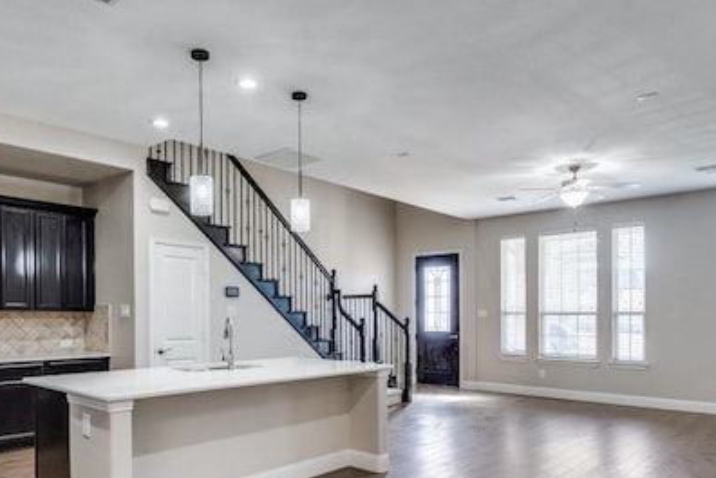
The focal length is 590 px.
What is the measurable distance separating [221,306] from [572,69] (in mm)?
4334

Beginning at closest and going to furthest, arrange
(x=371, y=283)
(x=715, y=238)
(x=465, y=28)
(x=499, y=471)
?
(x=465, y=28) < (x=499, y=471) < (x=715, y=238) < (x=371, y=283)

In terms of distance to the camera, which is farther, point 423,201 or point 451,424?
point 423,201

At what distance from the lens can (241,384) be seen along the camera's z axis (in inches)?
142

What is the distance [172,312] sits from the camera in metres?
6.12

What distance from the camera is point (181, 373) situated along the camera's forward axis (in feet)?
12.8

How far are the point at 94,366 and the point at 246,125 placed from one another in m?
2.98

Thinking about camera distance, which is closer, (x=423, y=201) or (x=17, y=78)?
(x=17, y=78)

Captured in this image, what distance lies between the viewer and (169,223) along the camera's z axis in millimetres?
6209

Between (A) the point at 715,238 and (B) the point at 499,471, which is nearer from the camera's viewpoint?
(B) the point at 499,471

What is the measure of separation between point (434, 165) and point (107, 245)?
11.8 feet

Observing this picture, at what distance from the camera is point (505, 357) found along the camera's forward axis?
31.1 ft

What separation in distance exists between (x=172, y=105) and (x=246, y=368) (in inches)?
83.7

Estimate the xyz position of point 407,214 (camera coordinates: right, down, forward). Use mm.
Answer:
(892, -426, 11010)

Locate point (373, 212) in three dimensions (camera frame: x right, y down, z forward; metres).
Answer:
(0.26, -0.45, 10.69)

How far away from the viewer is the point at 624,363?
27.2 ft

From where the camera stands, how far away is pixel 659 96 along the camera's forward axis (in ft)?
14.9

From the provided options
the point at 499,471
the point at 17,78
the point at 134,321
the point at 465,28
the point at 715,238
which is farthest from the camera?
the point at 715,238

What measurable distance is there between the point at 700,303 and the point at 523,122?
4403 millimetres

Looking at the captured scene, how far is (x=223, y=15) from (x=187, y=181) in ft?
12.2

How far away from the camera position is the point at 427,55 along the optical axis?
3790mm

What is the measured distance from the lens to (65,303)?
6114 millimetres

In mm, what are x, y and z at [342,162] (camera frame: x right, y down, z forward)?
(-172, -792, 6289)
